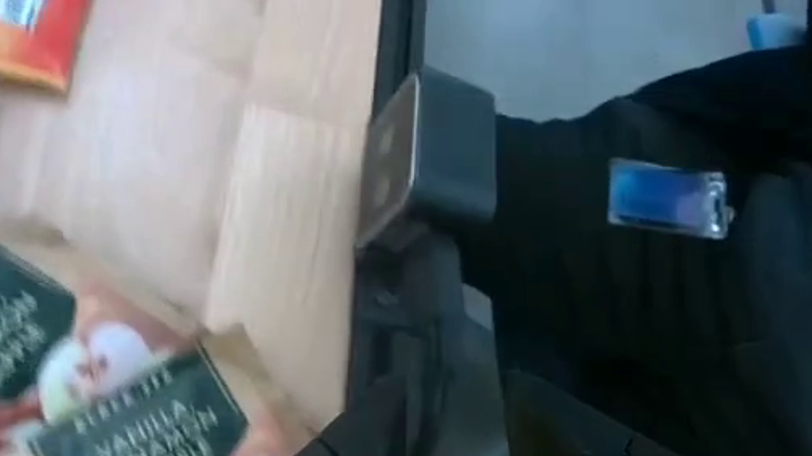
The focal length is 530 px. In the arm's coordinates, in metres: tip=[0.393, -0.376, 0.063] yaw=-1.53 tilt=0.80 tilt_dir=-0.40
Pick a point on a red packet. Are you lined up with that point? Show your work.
Red packet: at (8, 38)
Spot straight below the gripper: (360, 419)
Error right in the picture: about -0.114 m
Error up in the picture: about 0.106 m
Picture right, in the arm's axes = (cos(yaw), sin(yaw)) = (cos(-1.53), sin(-1.53)) = (0.041, -0.999)
Picture up, in the arm's axes = (-sin(yaw), cos(yaw)) = (0.999, 0.041)
Move = error right * picture right + error up * picture up = -0.114 * (0.041, -0.999) + 0.106 * (0.999, 0.041) = (0.101, 0.118) m
New position = tip + move = (0.393, -0.376) + (0.101, 0.118) = (0.494, -0.258) m
Length of the move = sqrt(0.101^2 + 0.118^2) = 0.155 m
Lined up (within 0.02 m)? 0.155 >= 0.02, so no
